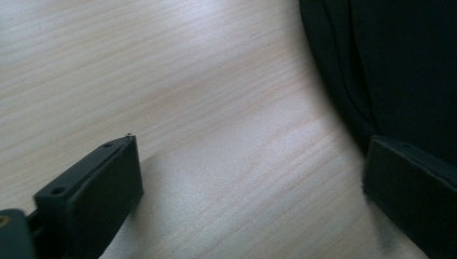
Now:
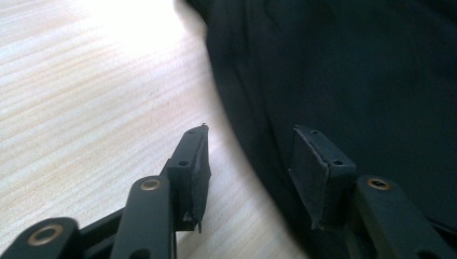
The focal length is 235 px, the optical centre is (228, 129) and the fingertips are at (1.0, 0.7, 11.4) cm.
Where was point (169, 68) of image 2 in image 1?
[269, 13]
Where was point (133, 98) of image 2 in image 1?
[235, 38]
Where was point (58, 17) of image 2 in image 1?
out of view
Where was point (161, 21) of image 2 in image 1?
out of view
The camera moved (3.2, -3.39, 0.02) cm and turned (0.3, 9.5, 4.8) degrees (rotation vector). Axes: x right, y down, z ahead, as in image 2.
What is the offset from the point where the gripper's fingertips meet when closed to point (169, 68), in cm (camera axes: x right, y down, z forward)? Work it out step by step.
In image 1: (269, 13)
Lens distortion: small
With the camera's turn undone = (269, 13) rotated by (-0.3, -9.5, -4.8) degrees = (220, 14)
Shift in y = 14 − 68 = -54 px
Pixels from centre = 14 − 129 = -115 px
Depth = (focal length × move down − pixels from centre × move ahead) / shift = (235 × (-3.39) − (-115) × 0.02) / (-54) = (-796.65 − (-2.3)) / (-54) = -794.35 / (-54) = 14.7 cm
Right of the camera = (x − centre x) × depth / focal length = (169 − 228) × 14.7 / 235 = -3.7 cm
Down from the camera = (y − centre y) × depth / focal length = (68 − 129) × 14.7 / 235 = -3.8 cm
From the fingertips = (right, down, depth) − fingertips = (-3.7, -3.8, 14.7) − (1.0, 0.7, 11.4) = (-4.7, -4.5, 3.3) cm
Would closing now pinch that exact spot? no
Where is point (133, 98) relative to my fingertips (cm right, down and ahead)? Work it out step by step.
In image 1: (235, 38)
Lens distortion: small
With the camera's turn undone = (235, 38) rotated by (-0.3, -9.5, -4.8) degrees = (188, 40)
Shift in y = 40 − 98 = -58 px
Pixels from centre = 40 − 129 = -89 px
Depth = (focal length × move down − pixels from centre × move ahead) / shift = (235 × (-3.39) − (-89) × 0.02) / (-58) = (-796.65 − (-1.78)) / (-58) = -794.87 / (-58) = 13.7 cm
Right of the camera = (x − centre x) × depth / focal length = (133 − 228) × 13.7 / 235 = -5.5 cm
Down from the camera = (y − centre y) × depth / focal length = (98 − 129) × 13.7 / 235 = -1.8 cm
From the fingertips = (right, down, depth) − fingertips = (-5.5, -1.8, 13.7) − (1.0, 0.7, 11.4) = (-6.5, -2.5, 2.3) cm
Would closing now pinch that exact spot? no
